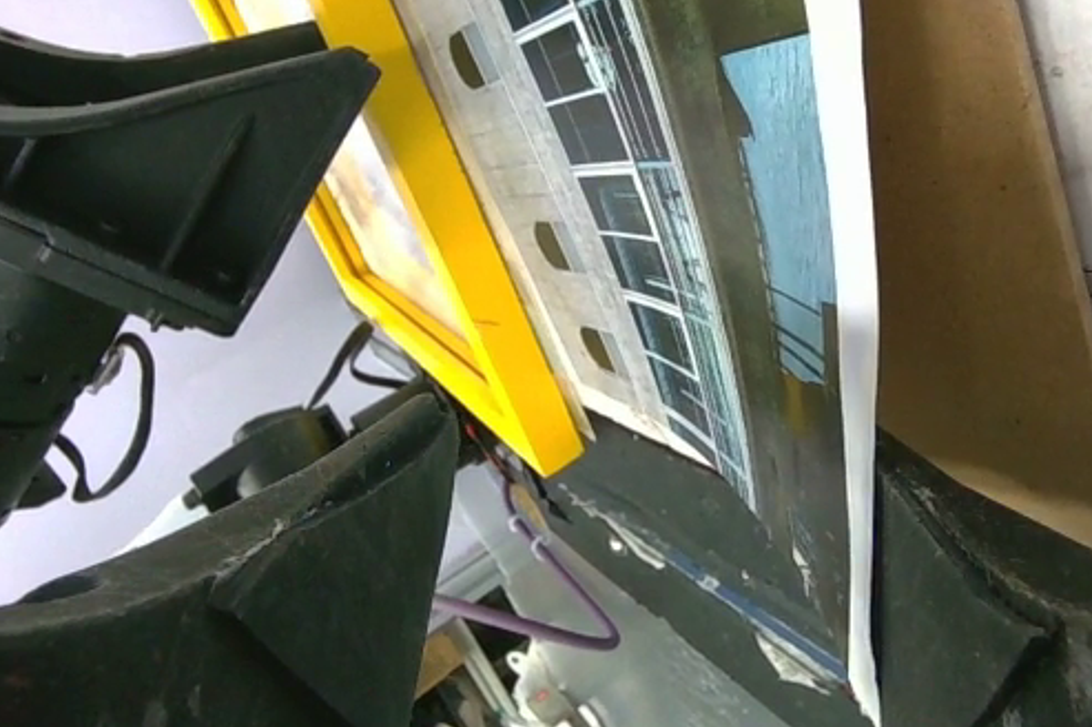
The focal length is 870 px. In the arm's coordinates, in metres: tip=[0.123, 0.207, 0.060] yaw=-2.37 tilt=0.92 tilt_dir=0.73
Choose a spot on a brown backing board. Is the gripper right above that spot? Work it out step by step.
Brown backing board: at (995, 391)
Spot straight below the gripper: (789, 340)
Error right in the picture: about 0.035 m
Error up in the picture: about 0.010 m (measured parallel to the ground, though from here the point appears below the landing spot)
Picture right, in the arm's axes = (cos(yaw), sin(yaw)) = (cos(-2.37), sin(-2.37)) = (-0.717, -0.697)
Picture up, in the arm's axes = (-sin(yaw), cos(yaw)) = (0.697, -0.717)
Move = error right * picture right + error up * picture up = 0.035 * (-0.717, -0.697) + 0.010 * (0.697, -0.717) = (-0.018, -0.032) m
Goal = tip + move = (0.123, 0.207) + (-0.018, -0.032) = (0.105, 0.175) m
Distance to move = sqrt((-0.018)^2 + (-0.032)^2) = 0.037 m
Lined up (within 0.02 m)? 0.037 >= 0.02, so no
